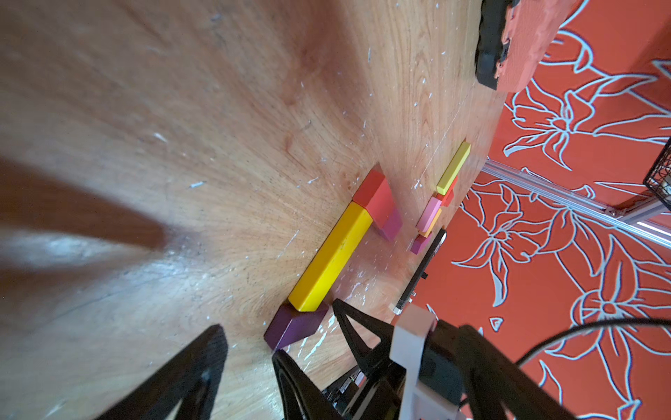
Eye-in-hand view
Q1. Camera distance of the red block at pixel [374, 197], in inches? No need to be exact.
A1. That's 8 in.

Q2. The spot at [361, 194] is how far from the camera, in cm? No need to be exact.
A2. Somewhere near 19 cm.

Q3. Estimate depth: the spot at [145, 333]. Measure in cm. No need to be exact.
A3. About 10 cm.

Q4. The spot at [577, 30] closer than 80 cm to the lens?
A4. Yes.

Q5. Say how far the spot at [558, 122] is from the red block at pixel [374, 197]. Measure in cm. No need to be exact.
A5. It's about 66 cm.

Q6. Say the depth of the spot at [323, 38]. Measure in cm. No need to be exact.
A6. Around 11 cm.

